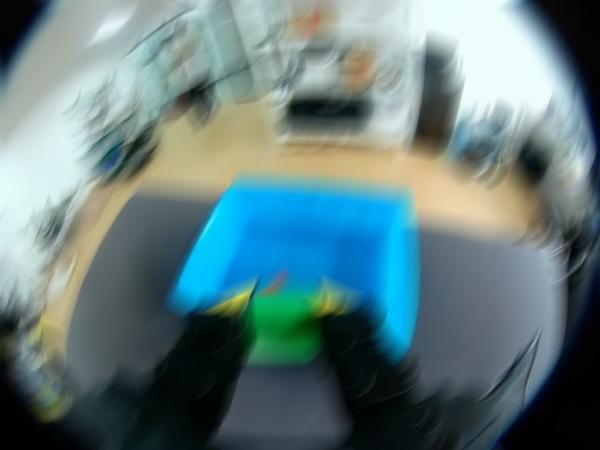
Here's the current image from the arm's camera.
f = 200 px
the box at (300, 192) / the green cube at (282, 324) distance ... 17 cm.
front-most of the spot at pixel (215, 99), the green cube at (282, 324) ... The green cube at (282, 324).
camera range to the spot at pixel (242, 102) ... 268 cm.
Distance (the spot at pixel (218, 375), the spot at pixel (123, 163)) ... 356 cm.
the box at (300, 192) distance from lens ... 24 cm.
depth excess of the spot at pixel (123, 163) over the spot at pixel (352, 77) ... 120 cm.
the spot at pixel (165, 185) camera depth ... 169 cm.
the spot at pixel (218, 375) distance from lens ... 5 cm.
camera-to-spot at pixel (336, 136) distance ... 159 cm.
